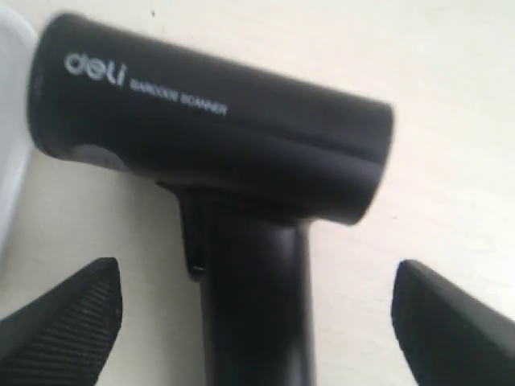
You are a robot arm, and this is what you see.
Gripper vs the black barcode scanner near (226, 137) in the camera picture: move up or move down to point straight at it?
up

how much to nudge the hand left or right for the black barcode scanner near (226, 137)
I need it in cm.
left 1

